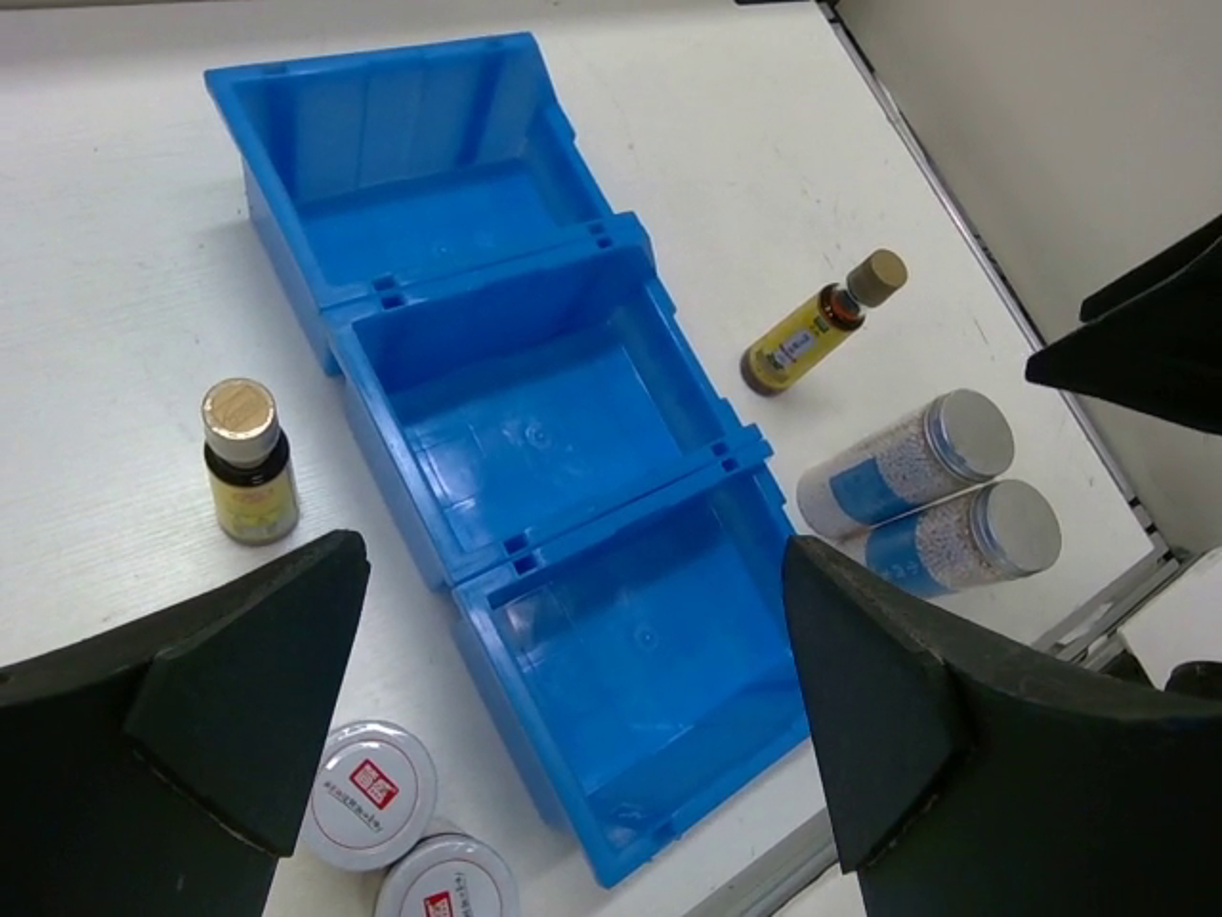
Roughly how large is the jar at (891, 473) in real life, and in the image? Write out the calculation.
Actual size ≈ 15.7 cm
Opposite edges: (803, 518), (1003, 418)
Size in pixels = √((1003 − 803)² + (518 − 418)²) = 224 px
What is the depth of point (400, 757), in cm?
33.2
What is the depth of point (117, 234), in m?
0.457
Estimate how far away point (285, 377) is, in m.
0.465
